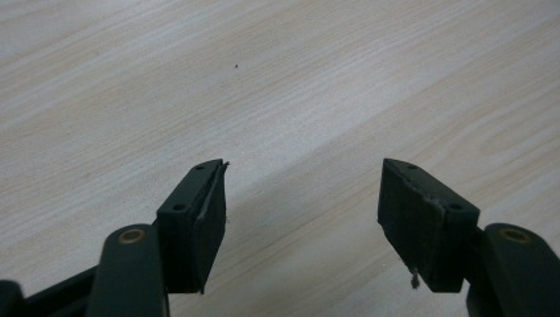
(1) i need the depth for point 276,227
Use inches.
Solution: around 5.1 inches
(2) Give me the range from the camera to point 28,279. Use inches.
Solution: around 4.6 inches
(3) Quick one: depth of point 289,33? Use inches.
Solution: around 6.2 inches
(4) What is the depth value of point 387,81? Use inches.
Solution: around 6.0 inches
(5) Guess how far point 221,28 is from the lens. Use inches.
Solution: around 6.1 inches
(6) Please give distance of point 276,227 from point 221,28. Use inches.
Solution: around 4.3 inches
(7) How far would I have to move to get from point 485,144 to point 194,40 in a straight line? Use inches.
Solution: around 6.3 inches
